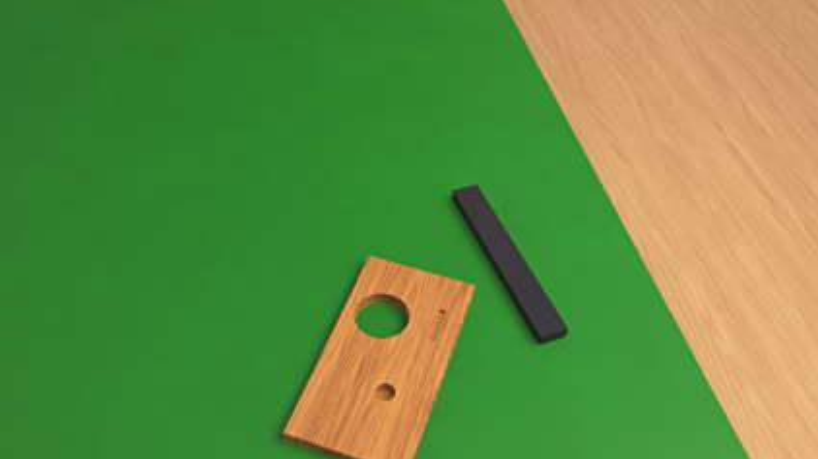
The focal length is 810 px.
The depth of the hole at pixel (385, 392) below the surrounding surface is 0.8 cm.
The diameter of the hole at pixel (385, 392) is 1.5 cm.
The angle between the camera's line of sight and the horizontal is 48 deg.
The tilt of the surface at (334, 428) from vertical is 90 deg.
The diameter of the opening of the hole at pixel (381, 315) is 4.2 cm.
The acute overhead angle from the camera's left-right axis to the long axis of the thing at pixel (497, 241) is 68 deg.
